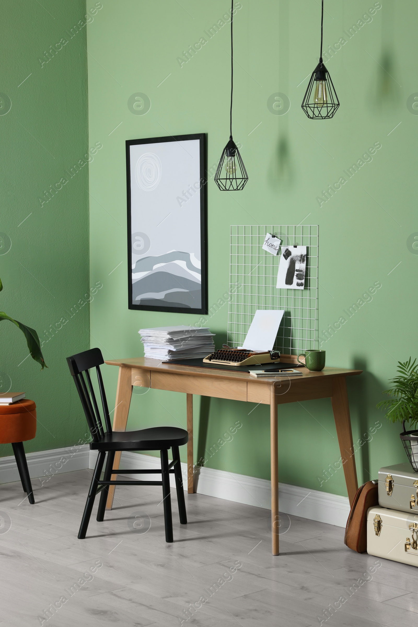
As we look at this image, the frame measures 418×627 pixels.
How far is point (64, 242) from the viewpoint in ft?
14.6

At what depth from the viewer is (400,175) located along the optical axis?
3.09 metres

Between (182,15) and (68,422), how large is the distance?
255 centimetres

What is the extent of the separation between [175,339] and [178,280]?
56cm

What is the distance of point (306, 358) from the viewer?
324 cm

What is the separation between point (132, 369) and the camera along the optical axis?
3600 millimetres

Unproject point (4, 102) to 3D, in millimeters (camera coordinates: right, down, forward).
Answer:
(-1198, -1236, 4145)

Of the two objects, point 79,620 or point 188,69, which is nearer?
point 79,620

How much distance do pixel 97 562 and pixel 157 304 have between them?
5.52ft

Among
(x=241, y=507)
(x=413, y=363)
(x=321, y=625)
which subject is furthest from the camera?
(x=241, y=507)

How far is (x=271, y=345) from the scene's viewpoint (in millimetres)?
3496

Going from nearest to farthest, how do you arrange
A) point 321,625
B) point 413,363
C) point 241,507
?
1. point 321,625
2. point 413,363
3. point 241,507

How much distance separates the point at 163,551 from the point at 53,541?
1.68ft

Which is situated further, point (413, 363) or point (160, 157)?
point (160, 157)

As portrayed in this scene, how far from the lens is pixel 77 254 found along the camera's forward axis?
4539mm

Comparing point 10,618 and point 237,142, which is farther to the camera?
point 237,142

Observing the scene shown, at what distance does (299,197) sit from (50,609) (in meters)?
2.15

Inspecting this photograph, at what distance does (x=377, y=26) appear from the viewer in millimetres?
3131

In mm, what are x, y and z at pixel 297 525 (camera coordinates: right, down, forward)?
(424, 1011, 3377)

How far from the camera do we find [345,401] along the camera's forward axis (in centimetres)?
323

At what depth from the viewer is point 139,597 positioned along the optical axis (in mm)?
2555

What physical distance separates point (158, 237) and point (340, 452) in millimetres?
1650

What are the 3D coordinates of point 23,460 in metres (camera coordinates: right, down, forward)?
(-1.01, 0.80, 3.86)
